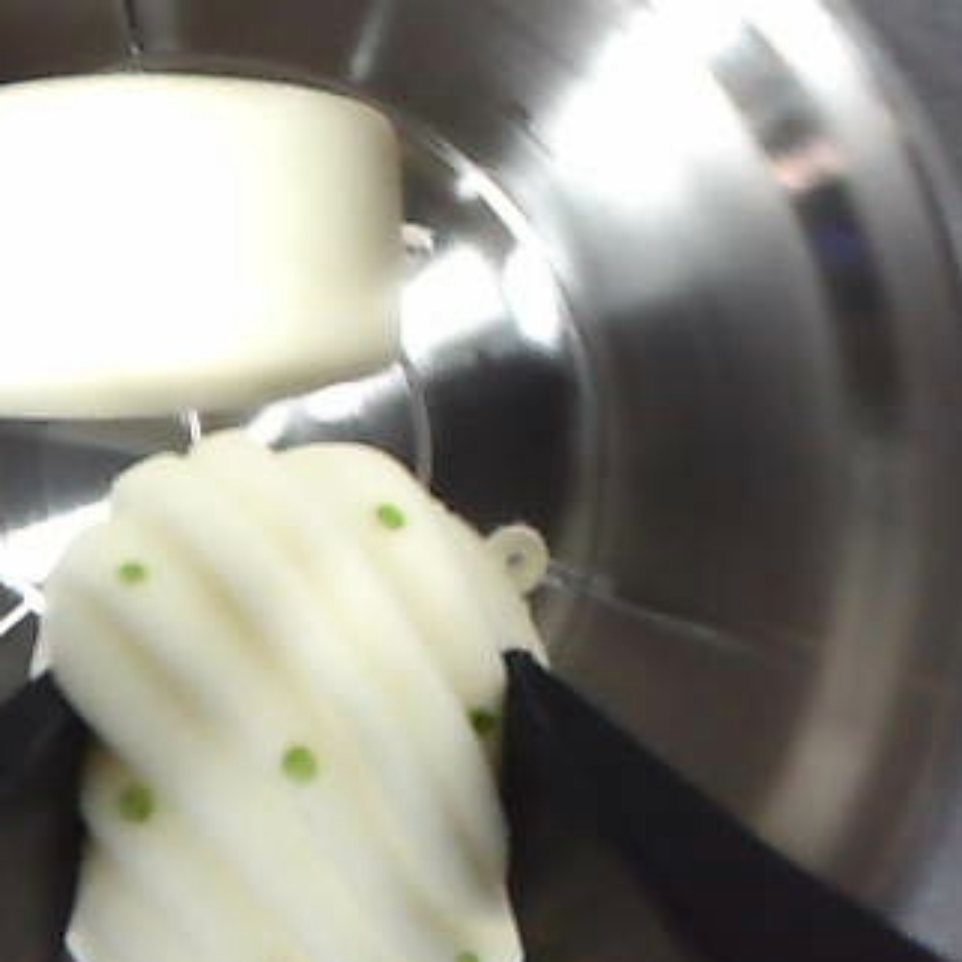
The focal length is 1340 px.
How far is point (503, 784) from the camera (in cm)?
11.3
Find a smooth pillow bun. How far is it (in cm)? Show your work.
Position in the image: (138, 240)
Edge pixels: (136, 70), (154, 416)
Size in the image = sqrt((154 - 136)^2 + (416 - 70)^2) = 346 px
Physical size: about 3.5 cm
Depth = focal length * physical size / size in the image = 1340 * 3.5 / 346 = 13.6 cm
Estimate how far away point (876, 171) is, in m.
0.136
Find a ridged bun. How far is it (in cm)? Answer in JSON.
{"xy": [291, 787], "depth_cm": 10.7}
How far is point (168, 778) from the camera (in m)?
0.109
